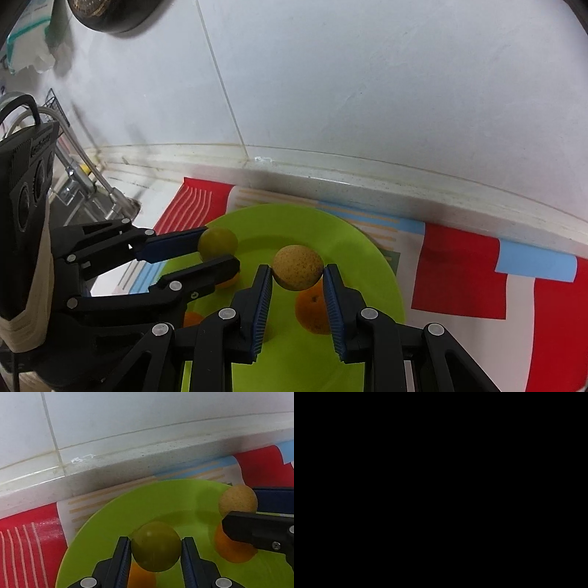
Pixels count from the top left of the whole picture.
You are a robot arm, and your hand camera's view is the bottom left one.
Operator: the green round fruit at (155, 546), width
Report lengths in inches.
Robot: 1.1 inches.
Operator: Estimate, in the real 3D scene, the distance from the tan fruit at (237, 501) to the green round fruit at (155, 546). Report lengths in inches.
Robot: 2.4 inches.
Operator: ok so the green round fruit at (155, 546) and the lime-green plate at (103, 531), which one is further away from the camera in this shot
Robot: The lime-green plate.
